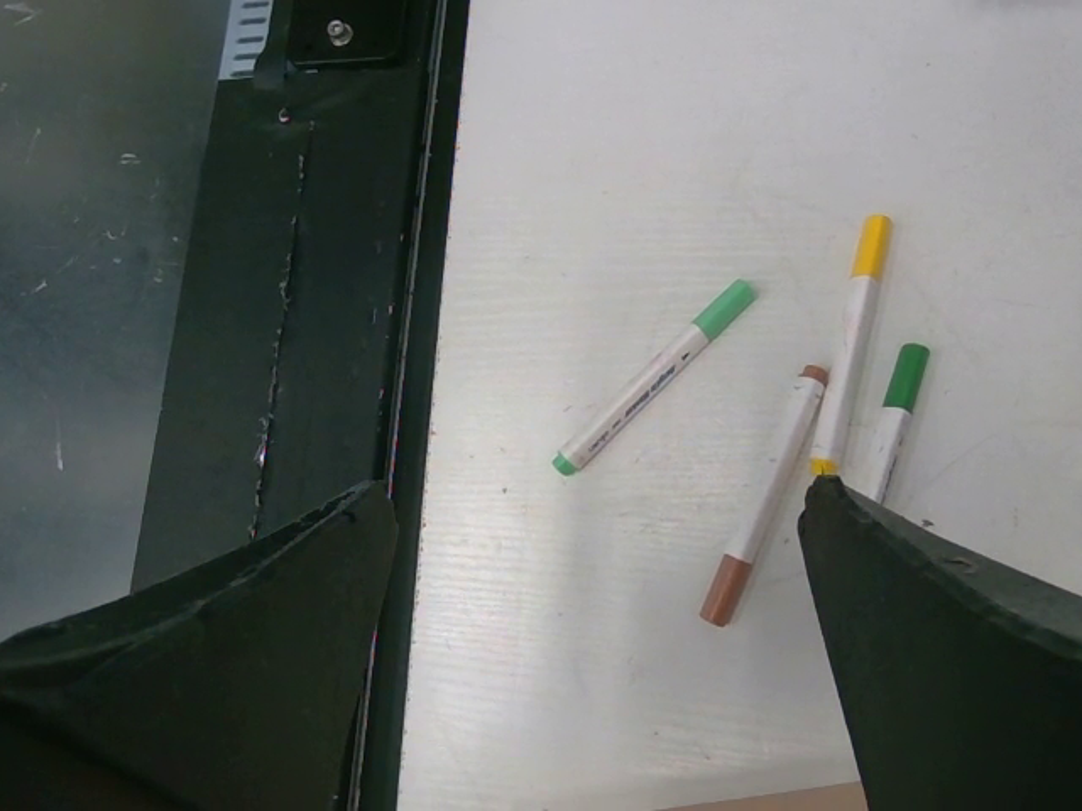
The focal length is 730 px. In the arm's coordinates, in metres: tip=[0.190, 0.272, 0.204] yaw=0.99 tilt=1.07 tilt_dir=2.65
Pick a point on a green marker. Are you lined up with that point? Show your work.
Green marker: pixel (709, 325)
Spot straight below the gripper: (673, 526)
Offset right in the picture ≈ 0.019 m
Offset up in the picture ≈ 0.093 m
Picture right, in the arm's axes = (cos(yaw), sin(yaw)) = (cos(0.99), sin(0.99)) = (0.549, 0.836)
Picture up, in the arm's axes = (-sin(yaw), cos(yaw)) = (-0.836, 0.549)
Move = offset right × picture right + offset up × picture up = 0.019 × (0.549, 0.836) + 0.093 × (-0.836, 0.549) = (-0.067, 0.067) m
Goal = tip + move = (0.190, 0.272) + (-0.067, 0.067) = (0.123, 0.339) m
Length of the move = √((-0.067)² + 0.067²) = 0.095 m
Lined up (within 0.02 m)? 0.095 ≥ 0.02, so no
